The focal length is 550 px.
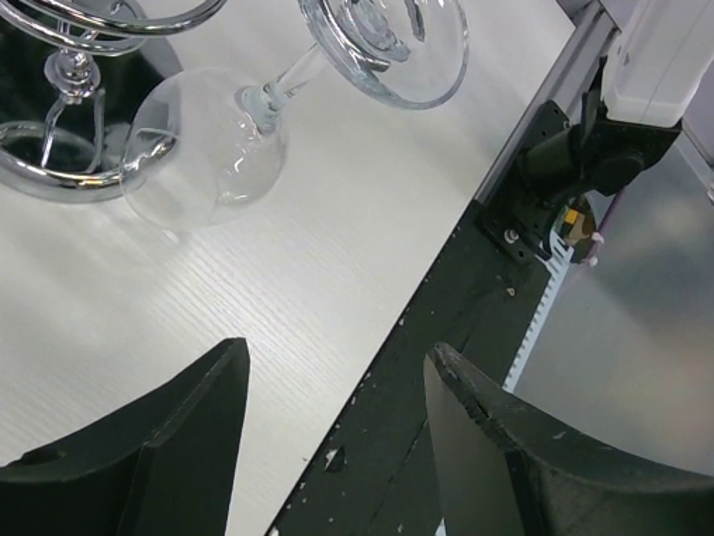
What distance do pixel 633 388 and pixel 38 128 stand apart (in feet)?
1.916

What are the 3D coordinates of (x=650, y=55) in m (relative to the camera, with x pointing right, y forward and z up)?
(0.194, 0.376, 0.141)

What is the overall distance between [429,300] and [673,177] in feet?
1.507

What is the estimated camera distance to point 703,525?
4.2 cm

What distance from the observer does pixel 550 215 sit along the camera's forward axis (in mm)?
552

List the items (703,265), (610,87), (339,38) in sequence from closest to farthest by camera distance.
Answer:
(339,38)
(610,87)
(703,265)

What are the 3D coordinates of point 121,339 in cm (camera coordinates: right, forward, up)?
(-14.4, 32.7, -4.4)

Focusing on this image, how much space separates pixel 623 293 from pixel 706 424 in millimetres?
191

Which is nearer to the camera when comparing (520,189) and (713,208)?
(520,189)

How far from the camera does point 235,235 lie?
383 millimetres

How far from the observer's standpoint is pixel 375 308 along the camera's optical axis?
1.419 feet

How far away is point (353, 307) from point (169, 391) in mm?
320

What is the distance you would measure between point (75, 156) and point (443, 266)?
29.6 centimetres

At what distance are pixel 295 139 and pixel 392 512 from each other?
288 millimetres

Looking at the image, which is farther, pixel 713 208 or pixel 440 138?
pixel 713 208

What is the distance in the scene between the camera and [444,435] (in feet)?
0.402

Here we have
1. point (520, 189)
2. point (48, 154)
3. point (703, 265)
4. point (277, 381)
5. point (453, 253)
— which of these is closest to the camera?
point (48, 154)

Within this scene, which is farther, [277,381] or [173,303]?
[277,381]

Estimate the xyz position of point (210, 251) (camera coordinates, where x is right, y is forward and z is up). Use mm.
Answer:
(-100, 370, 11)

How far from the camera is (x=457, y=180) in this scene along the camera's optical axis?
0.515 metres

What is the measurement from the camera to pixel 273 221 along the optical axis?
402 millimetres

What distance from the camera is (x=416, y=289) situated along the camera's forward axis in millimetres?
462

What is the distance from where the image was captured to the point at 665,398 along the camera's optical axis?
0.609 meters
